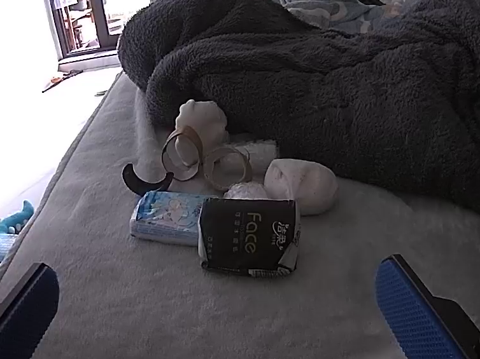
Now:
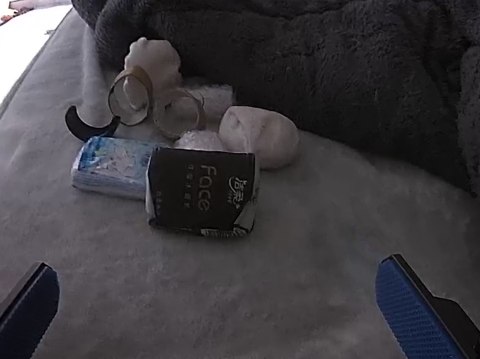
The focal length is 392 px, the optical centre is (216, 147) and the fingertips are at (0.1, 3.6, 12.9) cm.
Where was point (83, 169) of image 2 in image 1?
[141, 220]
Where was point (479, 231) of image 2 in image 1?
out of view
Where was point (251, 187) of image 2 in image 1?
[293, 230]
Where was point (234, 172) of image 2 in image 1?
[277, 217]
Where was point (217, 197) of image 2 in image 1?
[262, 240]
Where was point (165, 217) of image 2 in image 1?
[215, 260]
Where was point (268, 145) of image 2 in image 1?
[309, 193]
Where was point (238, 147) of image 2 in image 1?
[281, 196]
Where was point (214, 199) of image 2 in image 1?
[260, 241]
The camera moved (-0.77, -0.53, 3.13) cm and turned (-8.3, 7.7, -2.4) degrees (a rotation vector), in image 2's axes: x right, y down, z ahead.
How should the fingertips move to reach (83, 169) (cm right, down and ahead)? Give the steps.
In image 1: (141, 220)
Lens distortion: too large to triangulate
Depth ≈ 29.2 cm
Right of the camera ≈ -10.3 cm
Down from the camera ≈ 1.7 cm
Offset = (right, down, depth) − fingertips = (-10.3, 1.7, 29.2) − (0.1, 3.6, 12.9) = (-10.4, -1.9, 16.3) cm
Between the fingers? no
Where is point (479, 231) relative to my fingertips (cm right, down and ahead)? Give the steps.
In image 1: out of view, so can't triangulate
Depth ≈ 26.9 cm
Right of the camera ≈ 22.1 cm
Down from the camera ≈ 7.0 cm
Offset = (right, down, depth) − fingertips = (22.1, 7.0, 26.9) − (0.1, 3.6, 12.9) = (22.0, 3.4, 14.0) cm
Between the fingers? no
